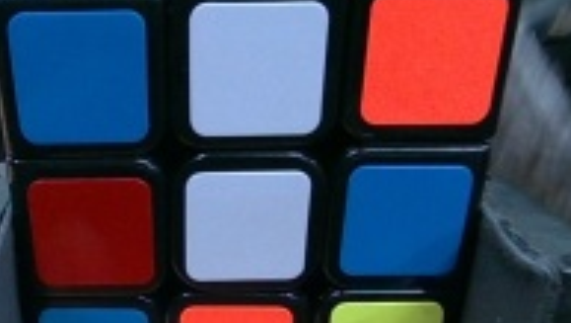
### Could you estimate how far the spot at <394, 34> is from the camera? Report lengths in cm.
8

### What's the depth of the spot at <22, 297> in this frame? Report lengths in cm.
8

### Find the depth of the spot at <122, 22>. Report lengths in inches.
3

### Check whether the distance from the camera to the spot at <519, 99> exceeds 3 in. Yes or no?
Yes.

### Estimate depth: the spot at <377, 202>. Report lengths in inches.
3

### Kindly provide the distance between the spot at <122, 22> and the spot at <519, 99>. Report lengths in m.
0.09

